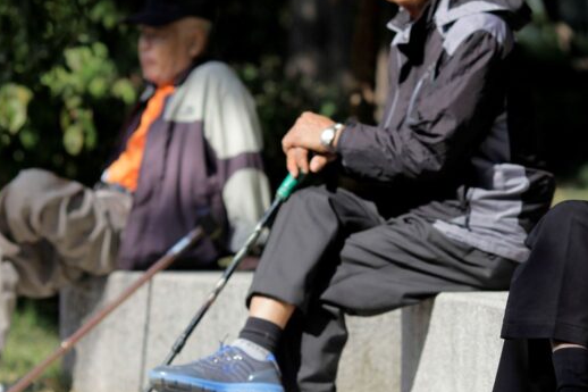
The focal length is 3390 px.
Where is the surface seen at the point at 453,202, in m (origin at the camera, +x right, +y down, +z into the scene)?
(0.55, 0.02, 11.59)

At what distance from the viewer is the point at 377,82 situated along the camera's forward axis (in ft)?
63.5

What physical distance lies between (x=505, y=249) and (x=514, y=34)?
73cm

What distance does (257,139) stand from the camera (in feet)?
48.3

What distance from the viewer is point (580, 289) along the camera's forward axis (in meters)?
9.34

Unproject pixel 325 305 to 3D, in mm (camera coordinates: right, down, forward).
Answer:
(107, 373, 11595)

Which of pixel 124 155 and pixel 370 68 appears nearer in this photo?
pixel 124 155

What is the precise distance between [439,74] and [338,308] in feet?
2.90

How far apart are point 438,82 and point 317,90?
783cm

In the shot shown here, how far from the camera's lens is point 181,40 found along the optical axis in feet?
49.3

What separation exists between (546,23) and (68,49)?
18.2 meters

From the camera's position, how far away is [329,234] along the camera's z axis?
37.4 feet

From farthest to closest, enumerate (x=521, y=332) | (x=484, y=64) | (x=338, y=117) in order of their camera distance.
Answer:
1. (x=338, y=117)
2. (x=484, y=64)
3. (x=521, y=332)

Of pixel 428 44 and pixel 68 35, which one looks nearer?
pixel 428 44

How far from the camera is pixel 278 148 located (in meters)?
18.3

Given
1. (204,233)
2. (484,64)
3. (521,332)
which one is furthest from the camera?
(204,233)

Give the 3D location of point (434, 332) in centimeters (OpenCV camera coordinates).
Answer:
(49, 47, 1178)

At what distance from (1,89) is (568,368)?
24.4 ft

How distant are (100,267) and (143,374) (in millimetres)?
538

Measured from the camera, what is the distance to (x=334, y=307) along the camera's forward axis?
1160cm

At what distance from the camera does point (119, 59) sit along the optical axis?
17329mm

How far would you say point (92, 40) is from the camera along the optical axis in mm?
16862
